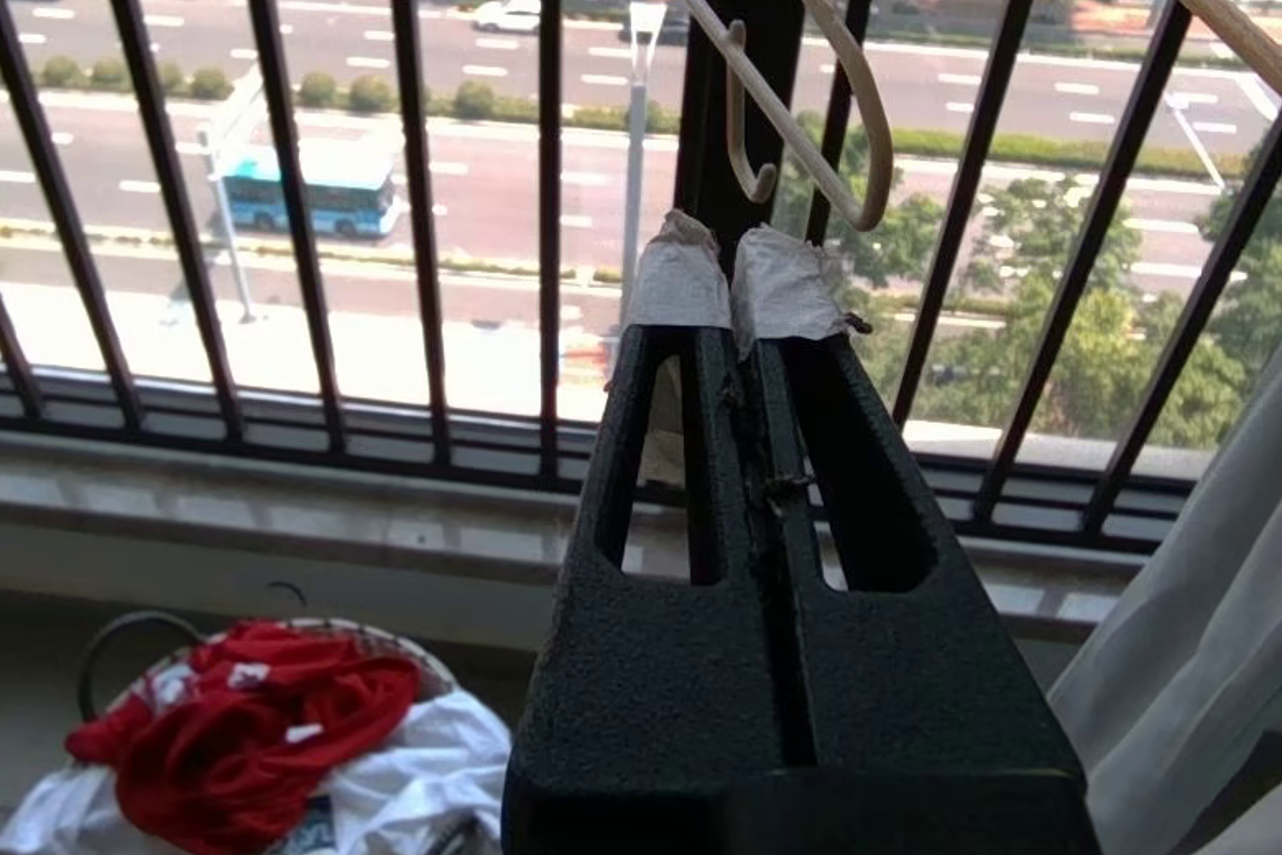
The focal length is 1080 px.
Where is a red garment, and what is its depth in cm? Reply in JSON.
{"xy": [217, 780], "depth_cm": 90.4}
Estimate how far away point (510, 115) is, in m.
0.995
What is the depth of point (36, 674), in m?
1.382
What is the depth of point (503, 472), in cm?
125.8
